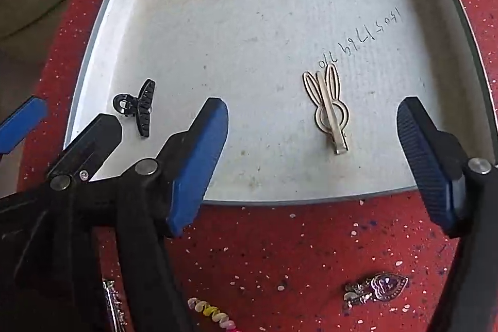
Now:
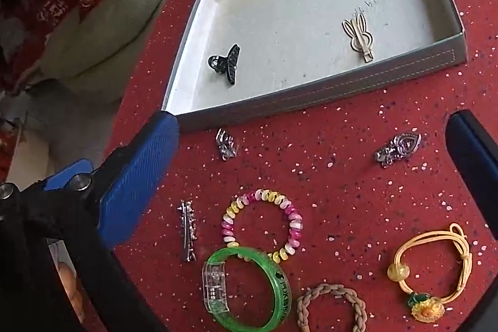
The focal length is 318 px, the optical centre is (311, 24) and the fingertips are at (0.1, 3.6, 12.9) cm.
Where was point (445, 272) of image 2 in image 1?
out of view
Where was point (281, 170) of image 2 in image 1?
[216, 279]
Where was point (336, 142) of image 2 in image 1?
[289, 262]
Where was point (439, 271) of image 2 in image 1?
out of view
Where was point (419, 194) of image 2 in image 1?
out of view
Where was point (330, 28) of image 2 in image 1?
[285, 80]
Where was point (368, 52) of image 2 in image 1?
[340, 138]
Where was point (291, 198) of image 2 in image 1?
[233, 317]
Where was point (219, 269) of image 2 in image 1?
out of view
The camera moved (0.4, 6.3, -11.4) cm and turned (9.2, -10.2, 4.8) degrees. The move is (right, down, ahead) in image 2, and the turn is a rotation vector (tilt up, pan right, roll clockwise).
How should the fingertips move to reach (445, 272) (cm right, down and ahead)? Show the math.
In image 1: out of view, so can't triangulate
Estimated depth ≈ 13.4 cm
Right of the camera ≈ 8.1 cm
Down from the camera ≈ 14.9 cm
From the fingertips = (right, down, depth) − fingertips = (8.1, 14.9, 13.4) − (0.1, 3.6, 12.9) = (8.0, 11.3, 0.5) cm
Between the fingers? no
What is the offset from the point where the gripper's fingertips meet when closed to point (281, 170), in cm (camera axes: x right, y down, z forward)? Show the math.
In image 1: (216, 279)
Lens distortion: too large to triangulate
Estimated depth ≈ 23.6 cm
Right of the camera ≈ -2.4 cm
Down from the camera ≈ 11.8 cm
From the fingertips = (right, down, depth) − fingertips = (-2.4, 11.8, 23.6) − (0.1, 3.6, 12.9) = (-2.5, 8.2, 10.7) cm
Between the fingers? no
